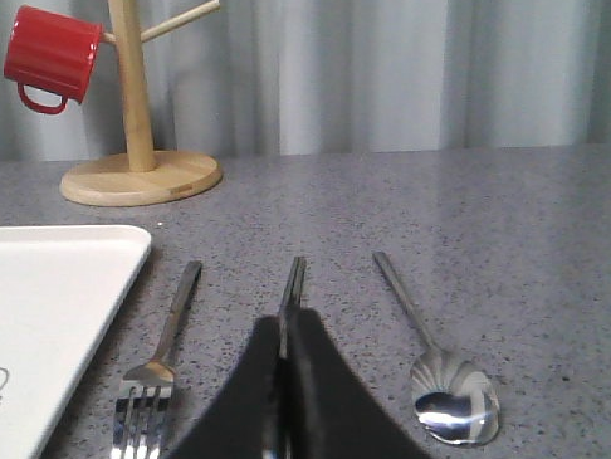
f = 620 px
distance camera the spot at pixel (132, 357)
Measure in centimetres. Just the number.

32

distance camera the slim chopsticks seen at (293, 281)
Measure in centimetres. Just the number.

39

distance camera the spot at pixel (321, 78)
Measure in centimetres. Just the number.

64

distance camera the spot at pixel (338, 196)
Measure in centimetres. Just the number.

54

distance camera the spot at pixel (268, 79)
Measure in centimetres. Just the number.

65

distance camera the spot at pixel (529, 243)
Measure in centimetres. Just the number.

44

